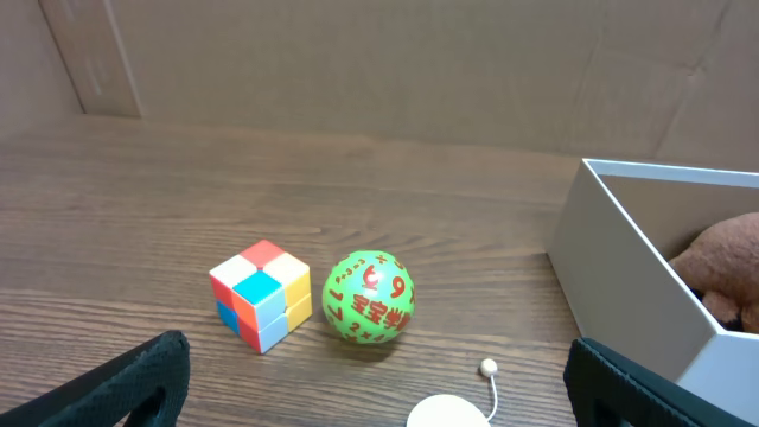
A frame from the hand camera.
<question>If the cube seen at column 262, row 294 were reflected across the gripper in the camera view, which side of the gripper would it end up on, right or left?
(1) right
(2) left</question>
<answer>1</answer>
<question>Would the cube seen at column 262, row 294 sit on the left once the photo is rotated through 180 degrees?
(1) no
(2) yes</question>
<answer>1</answer>
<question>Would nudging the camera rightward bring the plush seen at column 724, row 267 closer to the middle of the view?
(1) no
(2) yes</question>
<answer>2</answer>
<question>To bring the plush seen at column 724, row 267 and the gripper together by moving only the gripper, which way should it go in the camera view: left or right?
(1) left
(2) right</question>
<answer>2</answer>
